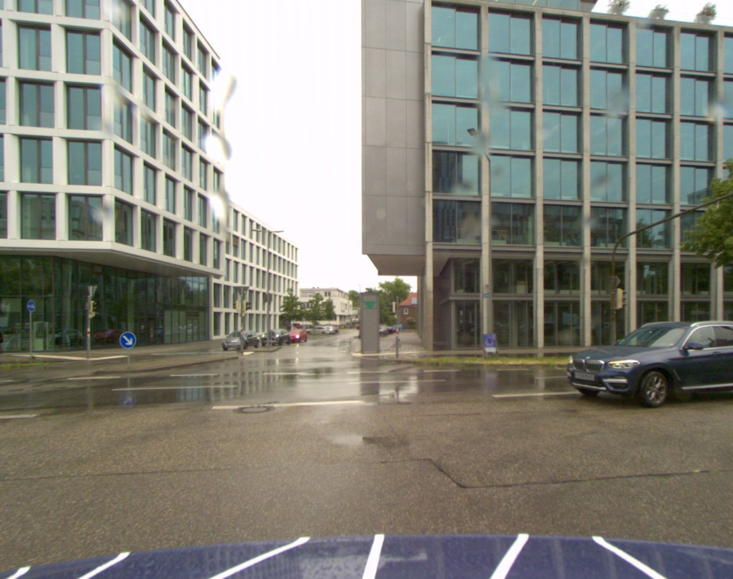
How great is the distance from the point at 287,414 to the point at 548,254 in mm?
27374

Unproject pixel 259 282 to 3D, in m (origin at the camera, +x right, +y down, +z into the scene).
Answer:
(-16.42, -1.00, 66.46)

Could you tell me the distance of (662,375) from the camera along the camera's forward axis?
309 inches

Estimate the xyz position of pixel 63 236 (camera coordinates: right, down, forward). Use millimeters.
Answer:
(-18382, -3145, 26888)

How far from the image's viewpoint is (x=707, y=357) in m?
8.20

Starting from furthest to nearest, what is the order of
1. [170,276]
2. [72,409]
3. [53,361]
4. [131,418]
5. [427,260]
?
[170,276], [427,260], [53,361], [72,409], [131,418]

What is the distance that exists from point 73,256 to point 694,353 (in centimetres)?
3303

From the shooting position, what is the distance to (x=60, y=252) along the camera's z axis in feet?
88.6

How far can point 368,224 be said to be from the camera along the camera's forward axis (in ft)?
98.9

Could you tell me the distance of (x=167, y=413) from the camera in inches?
331

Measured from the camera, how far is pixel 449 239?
98.8 ft

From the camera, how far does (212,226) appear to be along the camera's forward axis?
40.8 metres

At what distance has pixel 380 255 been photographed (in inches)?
1227

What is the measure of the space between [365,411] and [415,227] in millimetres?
23678

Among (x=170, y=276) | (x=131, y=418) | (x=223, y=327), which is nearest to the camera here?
(x=131, y=418)

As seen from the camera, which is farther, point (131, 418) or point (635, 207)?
point (635, 207)

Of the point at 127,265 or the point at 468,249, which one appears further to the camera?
the point at 127,265

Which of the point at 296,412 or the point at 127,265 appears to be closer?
the point at 296,412

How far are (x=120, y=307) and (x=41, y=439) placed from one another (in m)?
64.5

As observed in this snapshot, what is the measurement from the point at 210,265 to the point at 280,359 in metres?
21.2

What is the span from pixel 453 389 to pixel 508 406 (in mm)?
2606

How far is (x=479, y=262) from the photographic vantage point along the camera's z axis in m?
33.5

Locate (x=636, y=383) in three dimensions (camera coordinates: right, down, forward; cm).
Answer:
(522, 182, 792)
